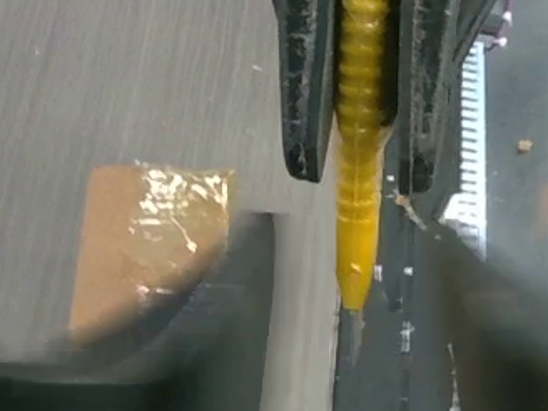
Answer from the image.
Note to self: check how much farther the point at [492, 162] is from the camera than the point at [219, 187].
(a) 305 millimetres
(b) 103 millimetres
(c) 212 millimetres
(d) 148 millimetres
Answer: a
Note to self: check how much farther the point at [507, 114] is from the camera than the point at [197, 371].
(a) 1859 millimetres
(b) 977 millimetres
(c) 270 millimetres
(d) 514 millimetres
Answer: d
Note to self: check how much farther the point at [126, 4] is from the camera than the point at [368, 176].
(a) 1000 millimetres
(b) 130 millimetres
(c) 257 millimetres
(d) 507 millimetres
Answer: d
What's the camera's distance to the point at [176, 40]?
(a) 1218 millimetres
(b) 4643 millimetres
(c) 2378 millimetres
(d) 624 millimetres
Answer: d
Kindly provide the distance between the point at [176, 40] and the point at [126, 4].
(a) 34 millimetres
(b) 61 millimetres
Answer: b
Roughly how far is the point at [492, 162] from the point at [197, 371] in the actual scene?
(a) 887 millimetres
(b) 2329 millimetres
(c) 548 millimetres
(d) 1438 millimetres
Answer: c
